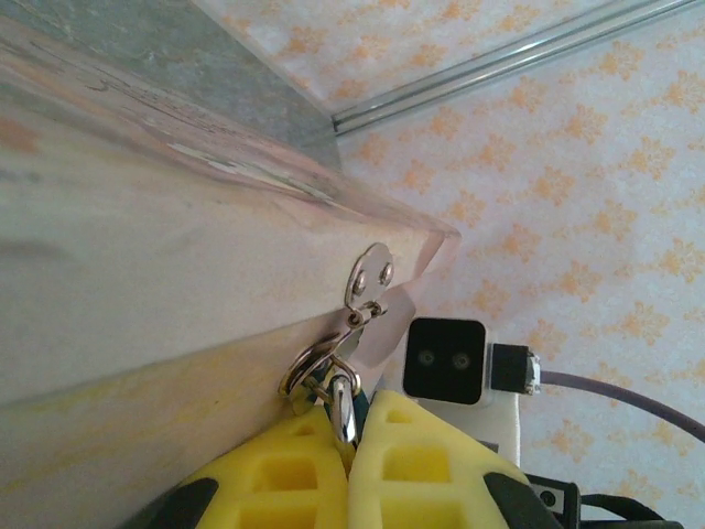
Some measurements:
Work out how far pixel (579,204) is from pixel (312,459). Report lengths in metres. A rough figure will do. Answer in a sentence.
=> Pixel (579,204) and pixel (312,459) sit about 0.65 metres from each other.
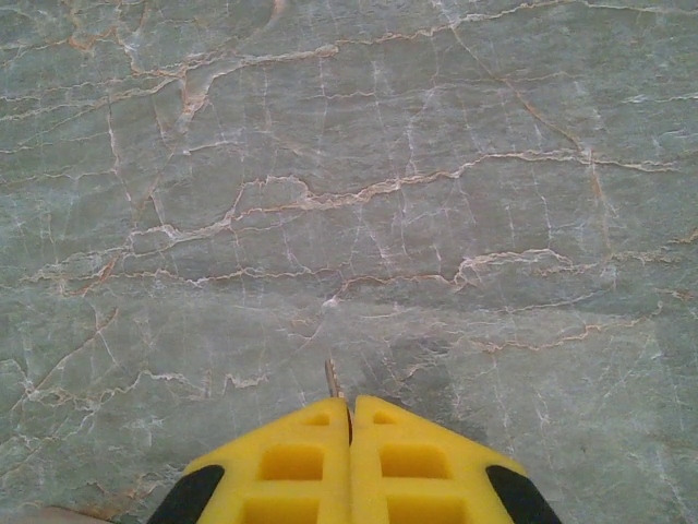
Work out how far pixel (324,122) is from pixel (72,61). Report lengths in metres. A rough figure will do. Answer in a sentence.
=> Pixel (324,122) and pixel (72,61) sit about 0.13 metres from each other.
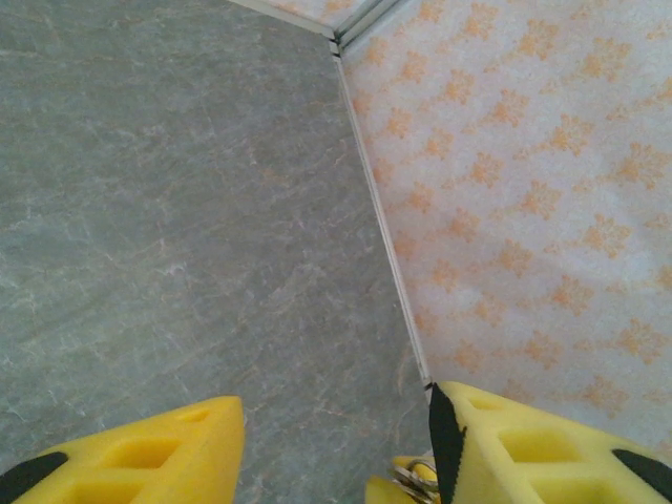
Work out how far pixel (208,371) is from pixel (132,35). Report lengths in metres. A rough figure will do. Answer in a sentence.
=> Pixel (208,371) and pixel (132,35) sit about 0.38 metres from each other.
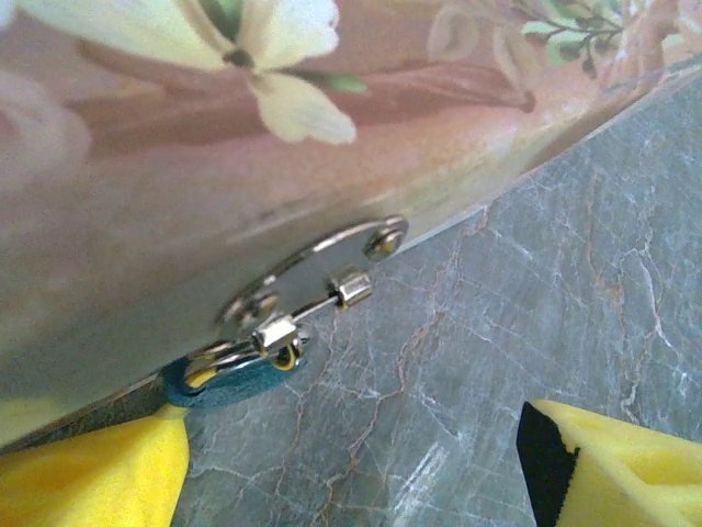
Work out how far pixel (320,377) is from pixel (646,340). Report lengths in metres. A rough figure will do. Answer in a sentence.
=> Pixel (320,377) and pixel (646,340) sit about 0.15 metres from each other.
